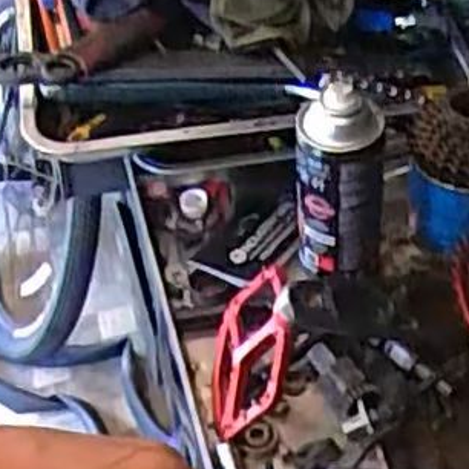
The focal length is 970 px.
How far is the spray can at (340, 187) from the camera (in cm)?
73.7
